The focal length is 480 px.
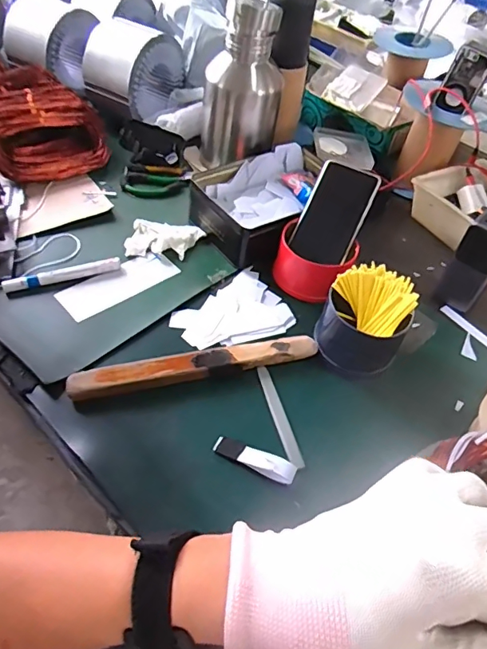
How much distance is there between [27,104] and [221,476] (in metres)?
0.67

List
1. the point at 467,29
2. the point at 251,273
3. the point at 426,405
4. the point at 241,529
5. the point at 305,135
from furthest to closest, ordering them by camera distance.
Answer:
1. the point at 467,29
2. the point at 305,135
3. the point at 251,273
4. the point at 426,405
5. the point at 241,529

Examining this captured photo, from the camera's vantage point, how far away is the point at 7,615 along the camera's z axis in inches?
9.60

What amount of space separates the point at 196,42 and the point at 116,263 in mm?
460

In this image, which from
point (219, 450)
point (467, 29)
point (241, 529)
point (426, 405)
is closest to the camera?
point (241, 529)

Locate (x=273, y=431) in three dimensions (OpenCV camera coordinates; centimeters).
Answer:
(3.2, 11.3, 50.7)

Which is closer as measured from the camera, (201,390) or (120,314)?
(201,390)

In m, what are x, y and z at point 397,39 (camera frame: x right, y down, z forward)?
(0.302, -0.561, 0.943)

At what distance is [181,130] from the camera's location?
0.79 metres

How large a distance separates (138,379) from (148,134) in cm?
46.5

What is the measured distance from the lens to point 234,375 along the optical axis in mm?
539

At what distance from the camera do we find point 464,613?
206 mm

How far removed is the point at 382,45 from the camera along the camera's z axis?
94.4 centimetres

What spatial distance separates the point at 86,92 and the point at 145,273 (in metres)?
0.42

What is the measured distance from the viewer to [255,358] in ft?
1.79

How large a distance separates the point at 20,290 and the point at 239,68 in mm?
452

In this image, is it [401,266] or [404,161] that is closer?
[401,266]

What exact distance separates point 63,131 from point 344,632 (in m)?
0.83

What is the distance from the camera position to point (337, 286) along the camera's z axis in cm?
55.6

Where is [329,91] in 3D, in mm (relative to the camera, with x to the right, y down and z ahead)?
(162, -440, 904)

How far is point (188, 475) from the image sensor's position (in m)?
0.47

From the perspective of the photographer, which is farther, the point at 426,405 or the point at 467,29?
the point at 467,29

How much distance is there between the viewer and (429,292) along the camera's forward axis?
691 mm
